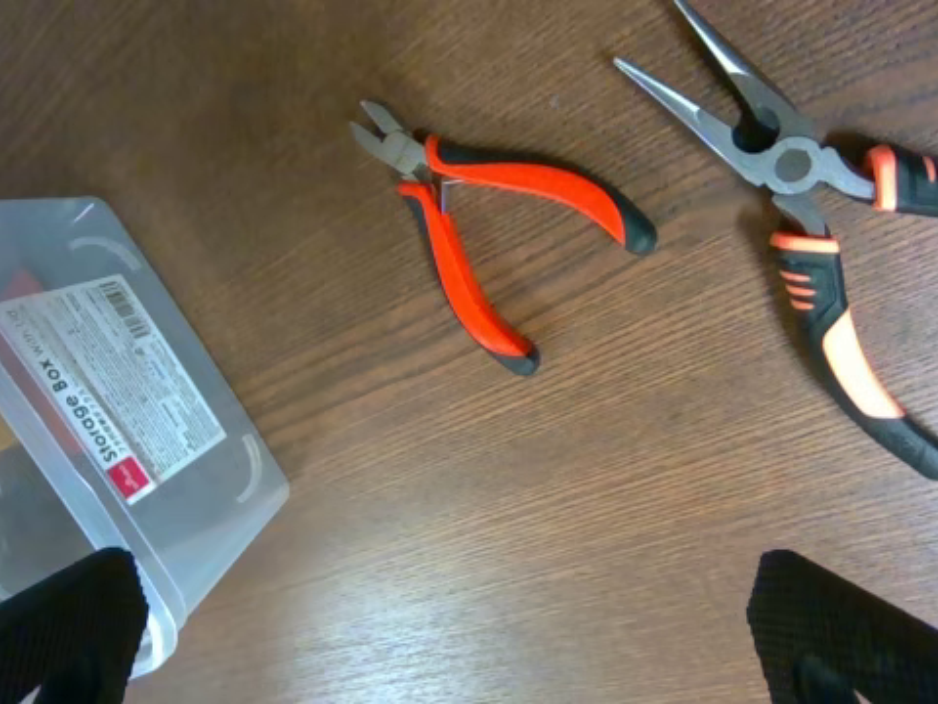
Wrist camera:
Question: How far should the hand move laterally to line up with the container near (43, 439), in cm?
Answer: About 13.2cm left, I think.

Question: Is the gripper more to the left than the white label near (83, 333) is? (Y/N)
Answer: N

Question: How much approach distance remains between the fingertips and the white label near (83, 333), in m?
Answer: The white label near (83, 333) is 0.146m ahead.

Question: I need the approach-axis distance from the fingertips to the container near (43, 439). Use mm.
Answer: It's 103mm.

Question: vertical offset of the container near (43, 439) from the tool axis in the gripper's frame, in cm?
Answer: Move 4.1cm down.

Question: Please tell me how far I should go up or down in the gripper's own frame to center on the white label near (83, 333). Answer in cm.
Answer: It's 2.2cm down in the gripper's frame.

